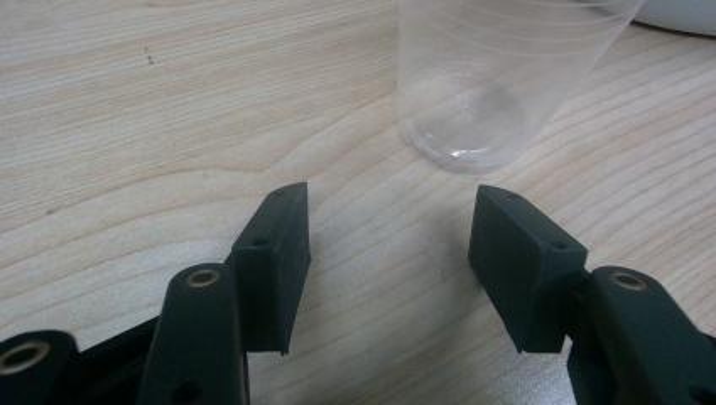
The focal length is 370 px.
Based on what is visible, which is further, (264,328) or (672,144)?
(672,144)

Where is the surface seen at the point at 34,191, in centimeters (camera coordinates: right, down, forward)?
(-10.6, -0.4, 11.9)

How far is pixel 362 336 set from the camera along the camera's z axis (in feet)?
0.322

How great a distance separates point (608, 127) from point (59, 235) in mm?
190

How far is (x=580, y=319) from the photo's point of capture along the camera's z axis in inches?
2.59

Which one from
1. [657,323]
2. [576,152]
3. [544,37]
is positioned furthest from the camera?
[576,152]

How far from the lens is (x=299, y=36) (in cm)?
15.8

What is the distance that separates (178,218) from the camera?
0.115 meters

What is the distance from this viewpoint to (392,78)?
146mm

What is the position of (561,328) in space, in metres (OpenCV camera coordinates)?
(0.040, 0.024, 0.071)

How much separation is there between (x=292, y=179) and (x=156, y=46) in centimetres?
9.2

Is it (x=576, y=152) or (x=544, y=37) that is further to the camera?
(x=576, y=152)

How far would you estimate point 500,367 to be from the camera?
0.095 meters

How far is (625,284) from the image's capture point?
0.207 feet

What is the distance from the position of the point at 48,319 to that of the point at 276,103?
0.096m

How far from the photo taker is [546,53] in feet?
0.261

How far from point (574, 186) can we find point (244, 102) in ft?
0.400

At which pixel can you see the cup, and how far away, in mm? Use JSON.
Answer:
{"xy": [473, 102], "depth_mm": 98}
